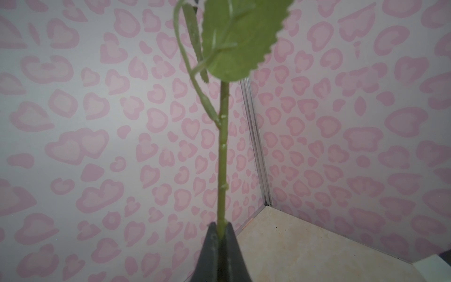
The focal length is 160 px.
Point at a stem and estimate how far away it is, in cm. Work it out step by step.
Location: (221, 171)
Endpoints: (221, 239), (224, 82)
Span in pixels = sqrt((224 - 221)^2 + (239 - 82)^2) = 157 px
True span ≈ 7.6 cm
Distance = focal length * true span / span in pixels = 160 * 7.6 / 157 = 7.7 cm
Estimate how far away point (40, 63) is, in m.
0.347
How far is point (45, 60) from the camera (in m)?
0.351
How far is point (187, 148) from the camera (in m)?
0.555
